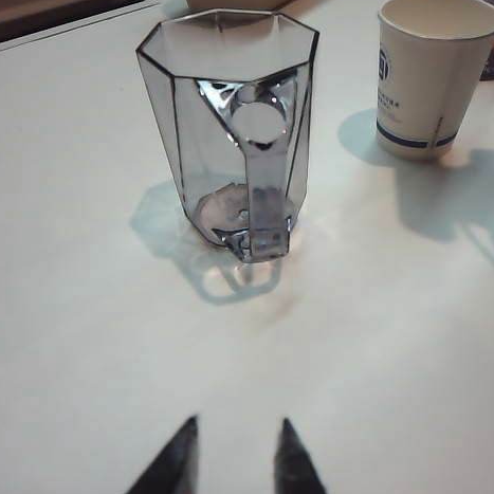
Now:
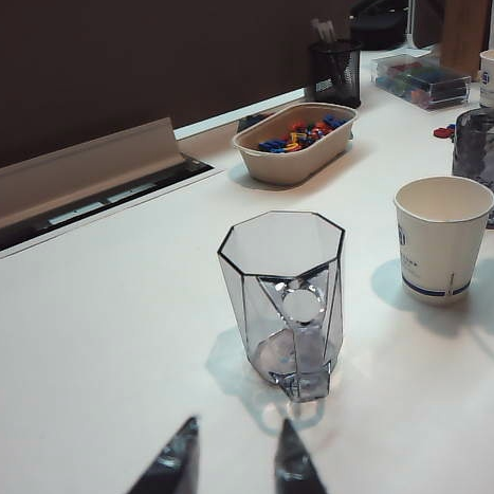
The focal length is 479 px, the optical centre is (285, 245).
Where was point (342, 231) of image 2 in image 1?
[315, 33]
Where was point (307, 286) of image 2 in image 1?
[266, 97]
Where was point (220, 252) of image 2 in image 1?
[140, 50]
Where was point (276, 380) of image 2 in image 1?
[222, 238]
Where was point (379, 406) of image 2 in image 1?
[347, 270]
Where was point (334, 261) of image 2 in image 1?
[305, 66]
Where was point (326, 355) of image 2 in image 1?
[285, 210]
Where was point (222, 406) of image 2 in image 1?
[152, 271]
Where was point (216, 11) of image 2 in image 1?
out of view
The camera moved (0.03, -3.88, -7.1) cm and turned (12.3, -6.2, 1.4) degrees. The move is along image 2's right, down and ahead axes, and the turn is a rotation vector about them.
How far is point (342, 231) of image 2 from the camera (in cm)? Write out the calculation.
In image 1: (315, 33)
Lens distortion: small
Without the rotation = (315, 33) rotated by (-12.3, 6.2, -1.4) degrees = (360, 144)
Disparity in y = 144 - 231 = -87 px
Pixels from centre = 144 - 245 = -101 px
Depth = (focal length × move down - pixels from centre × move ahead) / disparity = (479 × (-3.88) - (-101) × (-7.1)) / (-87) = (-1858.52 - 717.1) / (-87) = -2575.62 / (-87) = 29.6 cm
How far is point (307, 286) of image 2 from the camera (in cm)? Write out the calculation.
In image 1: (266, 97)
Lens distortion: small
Without the rotation = (266, 97) rotated by (-12.3, 6.2, -1.4) degrees = (316, 204)
Disparity in y = 204 - 286 = -82 px
Pixels from centre = 204 - 245 = -41 px
Depth = (focal length × move down - pixels from centre × move ahead) / disparity = (479 × (-3.88) - (-41) × (-7.1)) / (-82) = (-1858.52 - 291.1) / (-82) = -2149.62 / (-82) = 26.2 cm
